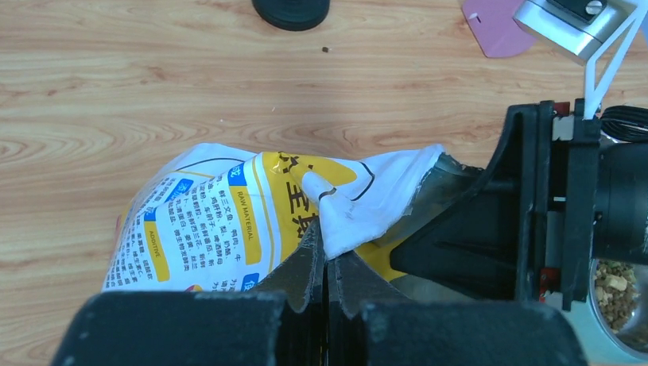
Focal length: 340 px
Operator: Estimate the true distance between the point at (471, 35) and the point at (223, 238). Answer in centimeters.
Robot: 53.4 centimeters
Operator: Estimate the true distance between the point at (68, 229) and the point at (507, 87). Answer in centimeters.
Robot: 59.6 centimeters
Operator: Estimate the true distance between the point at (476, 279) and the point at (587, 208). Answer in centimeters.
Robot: 6.7 centimeters
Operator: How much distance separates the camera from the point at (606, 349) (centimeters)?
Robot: 36.9 centimeters
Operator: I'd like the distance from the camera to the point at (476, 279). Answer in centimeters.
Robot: 17.8 centimeters
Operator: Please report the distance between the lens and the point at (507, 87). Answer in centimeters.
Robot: 51.6 centimeters
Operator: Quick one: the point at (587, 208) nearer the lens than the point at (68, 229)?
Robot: yes
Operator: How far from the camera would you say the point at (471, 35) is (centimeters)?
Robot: 53.6 centimeters
